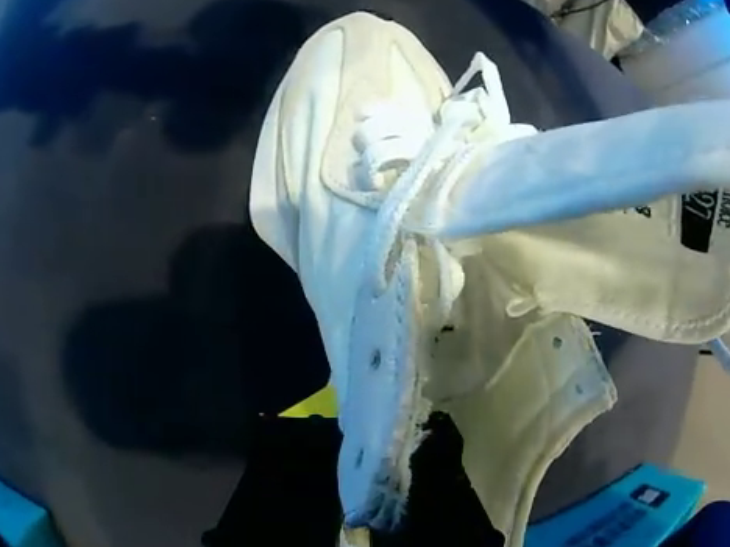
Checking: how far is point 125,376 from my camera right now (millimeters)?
About 165 millimeters from the camera.
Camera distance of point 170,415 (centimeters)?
Approximately 17.2 centimeters.
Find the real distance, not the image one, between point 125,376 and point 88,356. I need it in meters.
Looks like 0.032 meters.
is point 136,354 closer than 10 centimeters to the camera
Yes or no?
no
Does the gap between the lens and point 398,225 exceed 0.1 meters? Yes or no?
no
